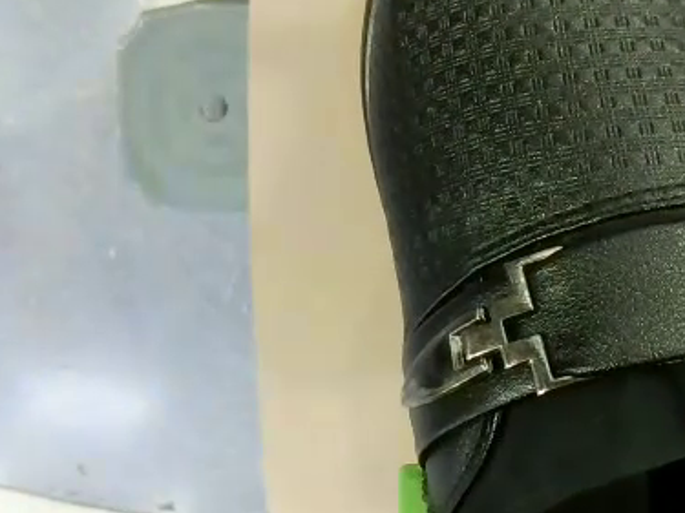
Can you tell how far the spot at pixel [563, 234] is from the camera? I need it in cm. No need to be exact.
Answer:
The distance between the lens and the spot at pixel [563, 234] is 10 centimetres.
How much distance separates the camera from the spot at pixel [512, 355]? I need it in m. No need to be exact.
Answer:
Along the camera's viewing axis, the spot at pixel [512, 355] is 0.10 metres out.
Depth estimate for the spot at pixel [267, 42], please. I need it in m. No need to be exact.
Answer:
In camera coordinates, the spot at pixel [267, 42] has a depth of 0.31 metres.
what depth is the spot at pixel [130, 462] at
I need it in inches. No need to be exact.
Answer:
From the lens, the spot at pixel [130, 462] is about 62 inches away.
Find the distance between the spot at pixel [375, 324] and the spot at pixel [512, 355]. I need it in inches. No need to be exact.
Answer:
The straight-line distance between the spot at pixel [375, 324] and the spot at pixel [512, 355] is 10 inches.
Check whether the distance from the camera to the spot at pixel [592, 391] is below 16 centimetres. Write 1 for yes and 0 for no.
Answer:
1
